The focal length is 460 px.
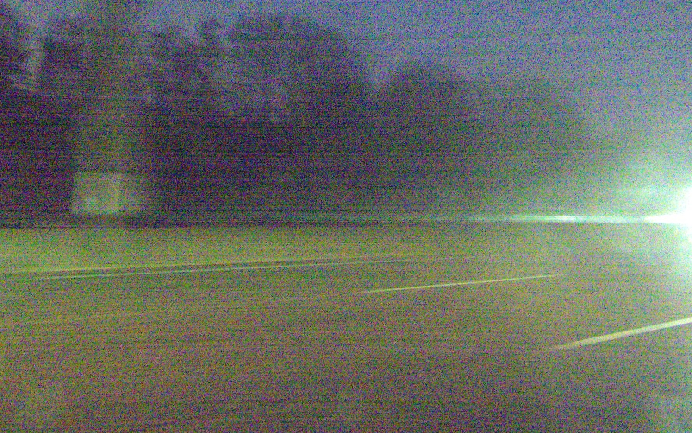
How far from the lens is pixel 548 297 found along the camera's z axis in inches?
325

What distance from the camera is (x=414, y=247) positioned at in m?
16.0

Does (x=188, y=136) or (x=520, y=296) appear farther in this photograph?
(x=188, y=136)

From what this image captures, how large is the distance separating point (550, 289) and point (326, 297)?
4.47m

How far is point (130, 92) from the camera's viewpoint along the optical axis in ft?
37.5

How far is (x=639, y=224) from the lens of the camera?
82.5 ft

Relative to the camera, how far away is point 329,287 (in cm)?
856

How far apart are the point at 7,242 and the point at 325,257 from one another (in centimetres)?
805

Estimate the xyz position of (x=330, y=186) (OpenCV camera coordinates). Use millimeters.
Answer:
(-1737, -3100, 49069)

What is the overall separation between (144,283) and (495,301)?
635cm

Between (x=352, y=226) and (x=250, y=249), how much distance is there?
360 centimetres

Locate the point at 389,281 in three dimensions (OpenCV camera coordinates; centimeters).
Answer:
(85, 125, 920)

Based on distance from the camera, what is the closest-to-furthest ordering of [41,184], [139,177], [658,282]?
[658,282] → [139,177] → [41,184]

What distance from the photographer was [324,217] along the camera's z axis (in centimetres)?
1623

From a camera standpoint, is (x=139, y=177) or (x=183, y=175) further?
(x=183, y=175)

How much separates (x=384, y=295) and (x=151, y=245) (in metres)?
6.44

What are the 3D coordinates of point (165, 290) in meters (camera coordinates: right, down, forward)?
(-3.20, 1.25, 7.87)

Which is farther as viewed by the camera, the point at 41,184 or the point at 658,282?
the point at 41,184

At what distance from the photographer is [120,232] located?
1087 centimetres

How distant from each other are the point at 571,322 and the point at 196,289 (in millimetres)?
5976

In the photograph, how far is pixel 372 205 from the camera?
48349 mm

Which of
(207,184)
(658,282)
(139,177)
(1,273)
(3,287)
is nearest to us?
(3,287)

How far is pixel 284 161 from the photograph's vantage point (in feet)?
155
